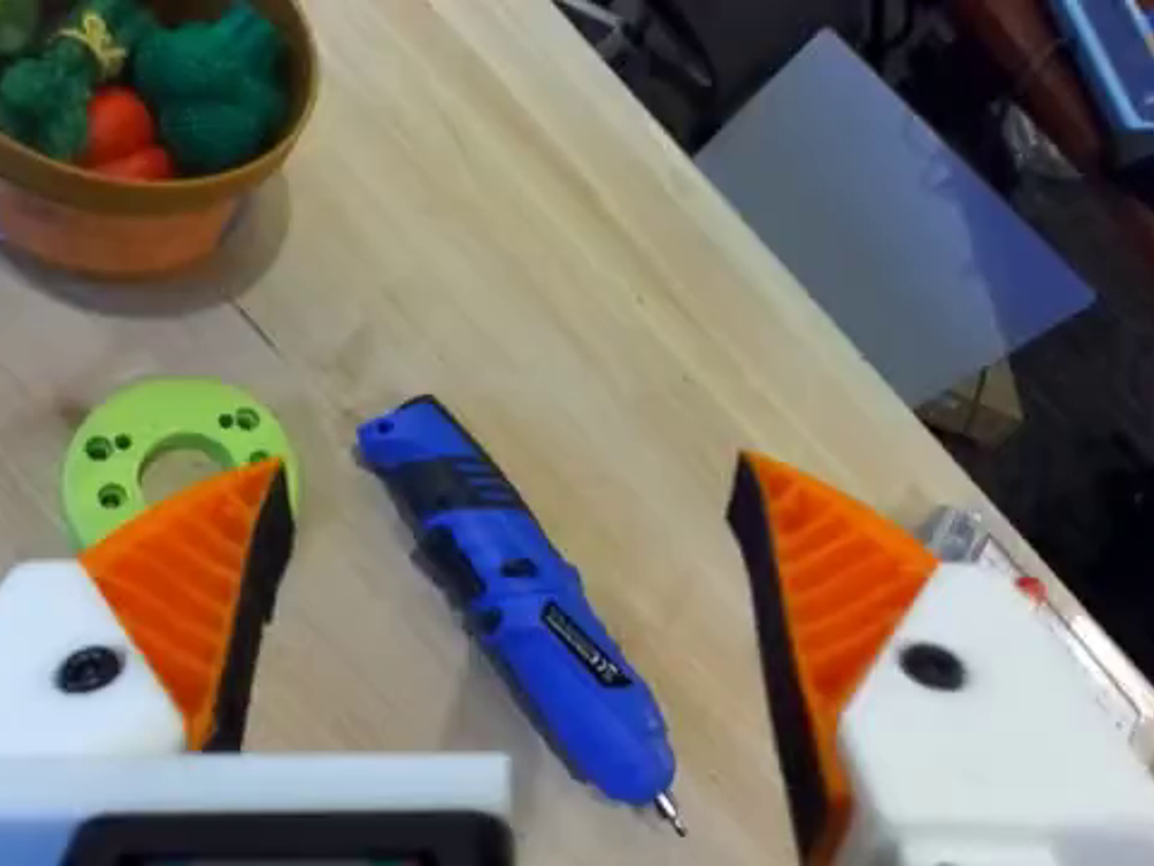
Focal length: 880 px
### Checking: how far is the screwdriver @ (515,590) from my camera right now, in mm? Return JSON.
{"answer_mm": 373}

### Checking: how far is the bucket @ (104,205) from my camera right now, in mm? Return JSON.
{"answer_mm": 300}

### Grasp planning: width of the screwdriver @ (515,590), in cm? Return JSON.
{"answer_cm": 5}

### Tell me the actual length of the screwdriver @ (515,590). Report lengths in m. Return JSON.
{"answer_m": 0.20}

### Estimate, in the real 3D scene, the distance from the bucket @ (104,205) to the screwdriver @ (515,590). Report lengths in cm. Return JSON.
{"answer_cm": 22}

